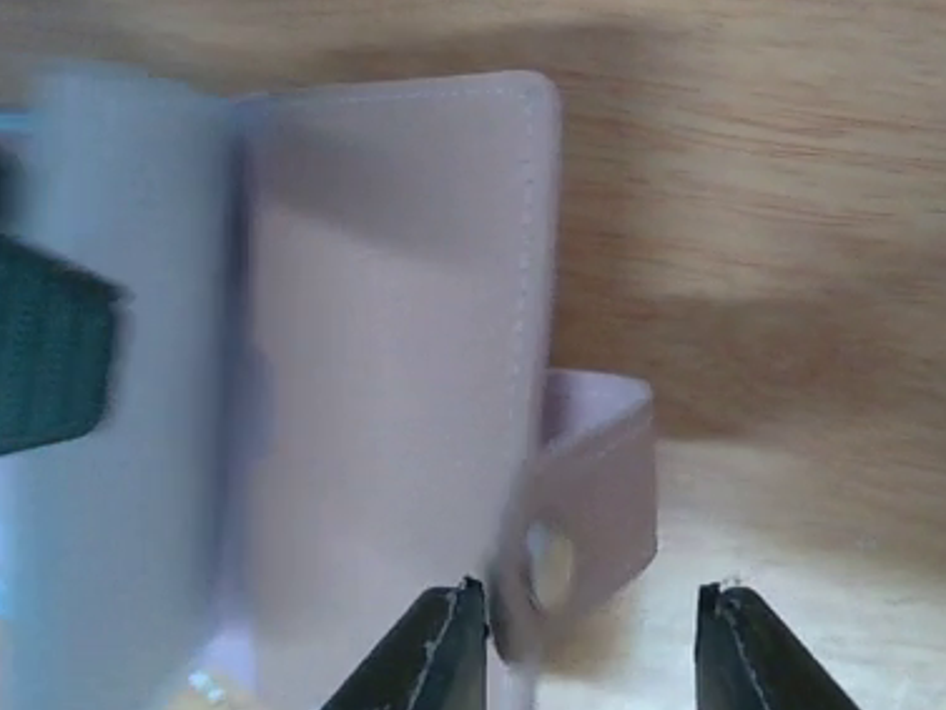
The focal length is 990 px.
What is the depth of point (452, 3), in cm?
16.9
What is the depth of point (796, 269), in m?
0.151
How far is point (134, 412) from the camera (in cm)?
14.0
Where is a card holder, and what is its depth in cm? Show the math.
Location: (342, 435)
Endpoints: (266, 702), (275, 95)
Size in pixels = √((275 − 266)² + (702 − 95)²) = 607 px
Real size ≈ 9.9 cm
Depth = focal length × real size ÷ size in pixels = 990 × 9.9 ÷ 607 = 16.1 cm
